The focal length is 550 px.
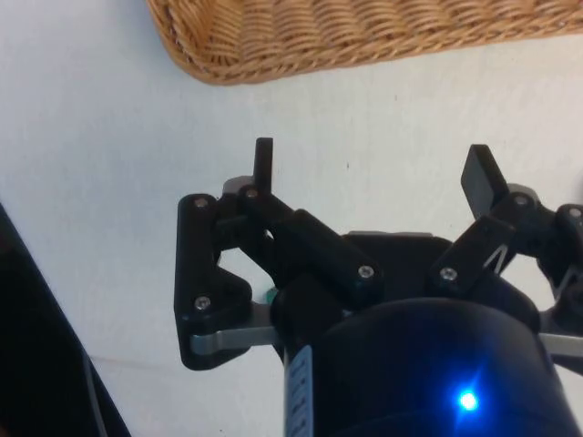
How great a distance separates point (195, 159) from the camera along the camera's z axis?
0.447 meters

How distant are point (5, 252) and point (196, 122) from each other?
233mm

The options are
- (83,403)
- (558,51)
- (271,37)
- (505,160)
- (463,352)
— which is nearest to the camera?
(463,352)

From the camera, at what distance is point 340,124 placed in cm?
43.1

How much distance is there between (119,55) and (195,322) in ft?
0.977

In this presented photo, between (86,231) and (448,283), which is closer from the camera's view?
(448,283)

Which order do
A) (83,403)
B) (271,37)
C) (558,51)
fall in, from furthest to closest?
(83,403) → (558,51) → (271,37)

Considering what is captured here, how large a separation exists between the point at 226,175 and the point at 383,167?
0.131m

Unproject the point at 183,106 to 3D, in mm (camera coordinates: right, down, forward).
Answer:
(-82, -91, 414)

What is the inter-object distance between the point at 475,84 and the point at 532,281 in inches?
9.94

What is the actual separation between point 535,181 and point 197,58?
1.030 feet

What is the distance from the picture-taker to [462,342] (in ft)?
0.362

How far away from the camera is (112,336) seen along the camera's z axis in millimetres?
597

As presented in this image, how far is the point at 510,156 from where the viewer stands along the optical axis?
1.510 ft

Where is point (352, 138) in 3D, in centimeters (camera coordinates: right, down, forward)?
(4.7, -7.1, 44.0)

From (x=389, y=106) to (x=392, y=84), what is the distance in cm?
1.8

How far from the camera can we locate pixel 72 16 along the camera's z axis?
14.43 inches

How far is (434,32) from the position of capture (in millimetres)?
321

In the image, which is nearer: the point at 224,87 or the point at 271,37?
the point at 271,37

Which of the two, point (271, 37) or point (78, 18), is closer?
point (271, 37)

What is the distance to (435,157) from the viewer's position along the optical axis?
1.502 ft

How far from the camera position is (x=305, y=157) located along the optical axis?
45.0 centimetres

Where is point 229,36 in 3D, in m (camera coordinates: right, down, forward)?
(-0.039, -0.115, 0.335)
